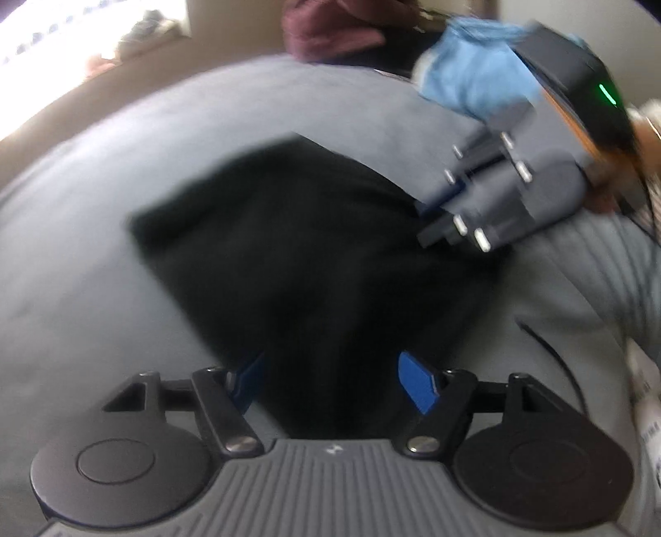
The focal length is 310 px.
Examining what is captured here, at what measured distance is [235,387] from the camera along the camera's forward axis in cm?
9.3

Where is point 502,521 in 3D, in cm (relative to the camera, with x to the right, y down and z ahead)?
(3.0, 4.2, 3.7)

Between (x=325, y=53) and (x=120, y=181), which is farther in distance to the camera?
(x=325, y=53)

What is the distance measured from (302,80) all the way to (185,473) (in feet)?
2.396

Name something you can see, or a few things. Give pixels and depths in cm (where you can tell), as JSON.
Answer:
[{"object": "light blue cloth", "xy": [475, 79], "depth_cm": 41.6}, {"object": "black cable", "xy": [554, 355]}, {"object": "black garment", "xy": [305, 255], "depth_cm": 24.2}, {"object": "maroon jacket", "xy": [331, 29], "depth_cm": 62.1}]

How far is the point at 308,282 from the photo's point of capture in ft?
0.747

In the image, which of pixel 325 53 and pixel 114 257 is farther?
pixel 325 53

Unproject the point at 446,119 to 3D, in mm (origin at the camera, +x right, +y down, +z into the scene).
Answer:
(184, -278, 435)

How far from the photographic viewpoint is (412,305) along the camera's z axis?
8.56 inches

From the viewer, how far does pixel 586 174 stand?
11.8 centimetres

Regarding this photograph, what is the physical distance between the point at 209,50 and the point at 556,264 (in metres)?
1.687

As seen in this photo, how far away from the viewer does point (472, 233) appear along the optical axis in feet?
0.638

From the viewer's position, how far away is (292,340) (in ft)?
0.665

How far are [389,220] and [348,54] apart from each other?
27.39 inches

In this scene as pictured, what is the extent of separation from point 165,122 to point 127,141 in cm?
8.8

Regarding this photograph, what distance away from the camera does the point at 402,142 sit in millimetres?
374

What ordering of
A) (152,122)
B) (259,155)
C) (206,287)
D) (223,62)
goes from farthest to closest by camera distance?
(223,62) > (152,122) > (259,155) > (206,287)

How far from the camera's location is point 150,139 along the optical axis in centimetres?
43.8
